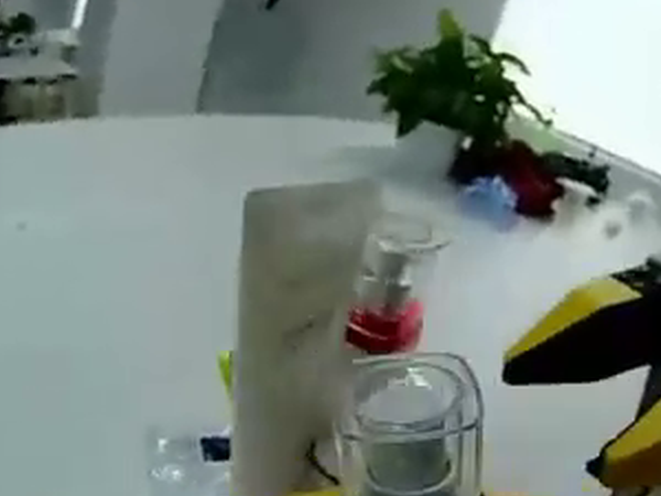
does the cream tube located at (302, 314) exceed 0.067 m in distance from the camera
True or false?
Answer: True.
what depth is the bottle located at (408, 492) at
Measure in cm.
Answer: 7.6 cm.
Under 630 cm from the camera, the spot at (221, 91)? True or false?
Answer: True.
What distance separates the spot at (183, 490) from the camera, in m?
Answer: 0.225 m.
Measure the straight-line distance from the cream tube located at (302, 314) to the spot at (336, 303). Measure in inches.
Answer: 0.6 in.
